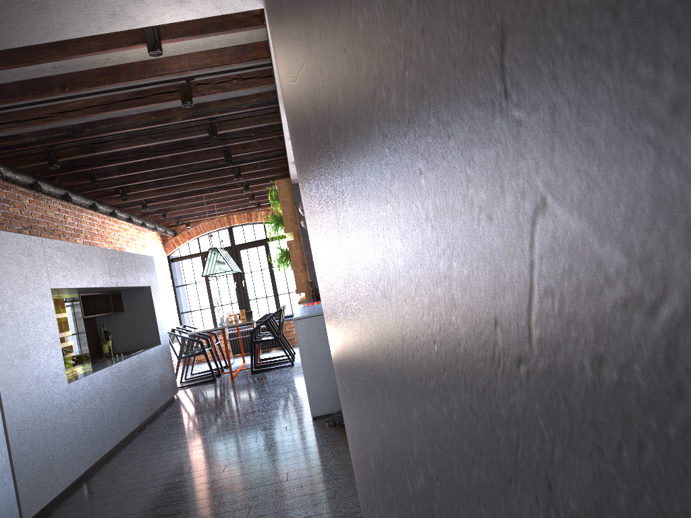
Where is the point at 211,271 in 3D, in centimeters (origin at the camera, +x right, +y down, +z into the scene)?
(-191, 12, 855)

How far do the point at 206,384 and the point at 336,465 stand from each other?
16.3 feet

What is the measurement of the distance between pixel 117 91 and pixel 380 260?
175 inches

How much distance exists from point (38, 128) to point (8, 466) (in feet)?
10.1

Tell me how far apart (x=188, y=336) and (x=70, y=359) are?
161 inches

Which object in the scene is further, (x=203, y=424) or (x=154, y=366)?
(x=154, y=366)

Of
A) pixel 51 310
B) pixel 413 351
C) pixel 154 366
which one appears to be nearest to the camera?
pixel 413 351

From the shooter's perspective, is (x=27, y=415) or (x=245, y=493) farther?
(x=27, y=415)

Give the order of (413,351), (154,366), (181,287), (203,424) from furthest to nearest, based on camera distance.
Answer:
1. (181,287)
2. (154,366)
3. (203,424)
4. (413,351)

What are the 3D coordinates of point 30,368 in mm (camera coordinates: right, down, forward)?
(-2046, 688, 3890)

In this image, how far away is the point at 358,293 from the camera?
59 cm

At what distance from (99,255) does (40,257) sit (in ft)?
4.21

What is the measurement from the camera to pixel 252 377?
7957 millimetres

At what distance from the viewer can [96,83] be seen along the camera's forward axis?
3874 mm

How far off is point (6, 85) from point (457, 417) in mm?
4397

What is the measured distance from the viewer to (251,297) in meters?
47.8

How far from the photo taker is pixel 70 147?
211 inches

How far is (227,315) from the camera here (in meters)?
8.84

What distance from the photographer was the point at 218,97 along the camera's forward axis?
4.89 meters

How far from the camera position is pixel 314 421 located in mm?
4798

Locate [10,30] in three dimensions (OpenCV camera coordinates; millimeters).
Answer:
(-1446, -1005, 2582)

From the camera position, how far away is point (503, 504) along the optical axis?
190 millimetres

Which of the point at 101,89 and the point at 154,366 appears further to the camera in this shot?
the point at 154,366
